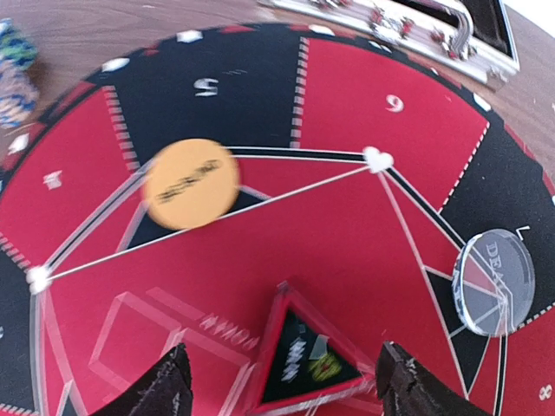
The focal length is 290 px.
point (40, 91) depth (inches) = 6.7
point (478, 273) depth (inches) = 5.2
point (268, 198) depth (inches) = 5.8
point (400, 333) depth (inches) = 5.1
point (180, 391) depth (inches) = 3.0
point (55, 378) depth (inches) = 4.5
